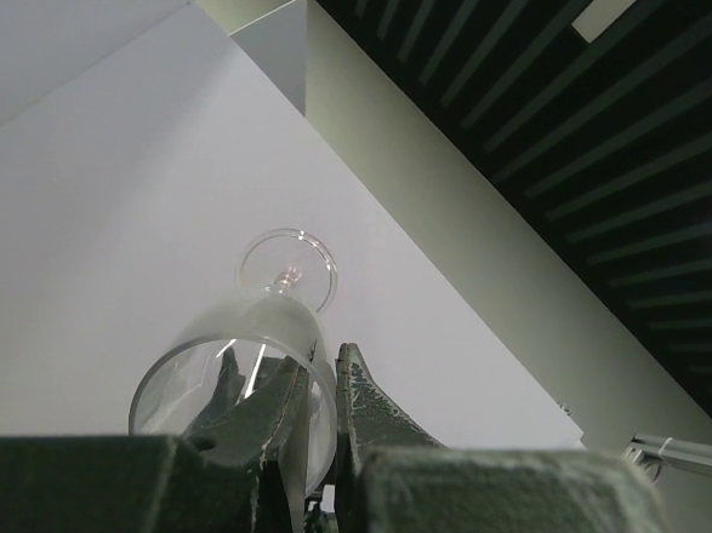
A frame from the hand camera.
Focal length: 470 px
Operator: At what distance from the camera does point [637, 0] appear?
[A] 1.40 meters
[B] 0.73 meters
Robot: A
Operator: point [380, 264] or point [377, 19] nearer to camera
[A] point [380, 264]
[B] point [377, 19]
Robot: A
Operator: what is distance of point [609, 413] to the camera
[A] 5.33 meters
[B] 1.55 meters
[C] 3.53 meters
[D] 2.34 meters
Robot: D
